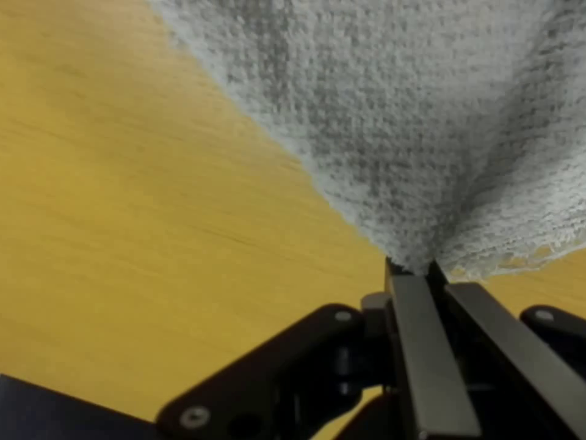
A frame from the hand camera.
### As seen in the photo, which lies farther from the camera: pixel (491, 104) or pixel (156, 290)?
pixel (156, 290)

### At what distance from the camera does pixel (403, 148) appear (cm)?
15.5 centimetres

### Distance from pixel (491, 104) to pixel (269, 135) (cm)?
8.9 centimetres

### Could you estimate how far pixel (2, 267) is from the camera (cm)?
34.3 centimetres

